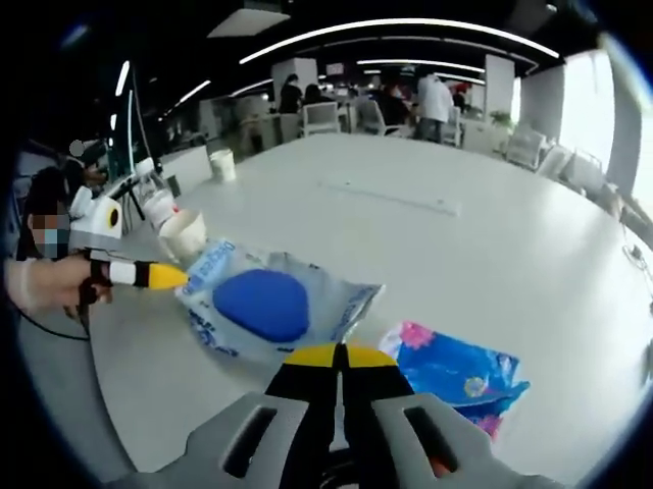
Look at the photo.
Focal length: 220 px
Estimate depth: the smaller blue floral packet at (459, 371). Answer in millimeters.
Roughly 137 millimeters
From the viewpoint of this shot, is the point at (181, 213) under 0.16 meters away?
No
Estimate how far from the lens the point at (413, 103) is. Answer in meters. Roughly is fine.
Roughly 2.27 meters
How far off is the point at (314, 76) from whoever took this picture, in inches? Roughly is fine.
Roughly 114 inches
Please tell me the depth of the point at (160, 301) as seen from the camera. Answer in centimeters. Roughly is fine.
Roughly 23 centimeters
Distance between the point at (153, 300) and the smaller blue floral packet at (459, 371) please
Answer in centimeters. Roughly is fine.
Roughly 39 centimeters
